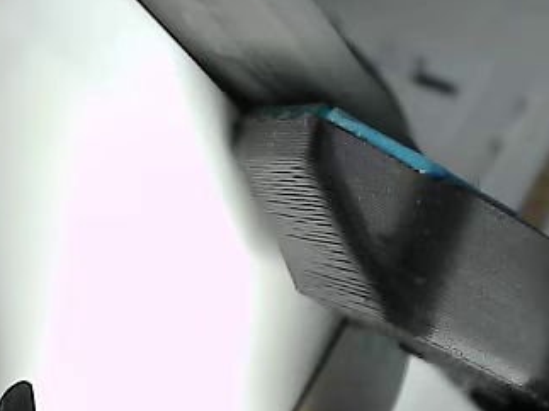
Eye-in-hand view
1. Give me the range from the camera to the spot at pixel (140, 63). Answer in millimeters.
140
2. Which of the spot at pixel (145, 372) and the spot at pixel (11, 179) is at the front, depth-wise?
spot at pixel (11, 179)
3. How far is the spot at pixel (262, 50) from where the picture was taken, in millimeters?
138
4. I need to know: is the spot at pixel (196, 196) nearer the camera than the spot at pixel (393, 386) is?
Yes
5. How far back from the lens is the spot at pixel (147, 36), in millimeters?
139
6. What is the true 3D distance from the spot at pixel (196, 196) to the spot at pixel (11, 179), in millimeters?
33
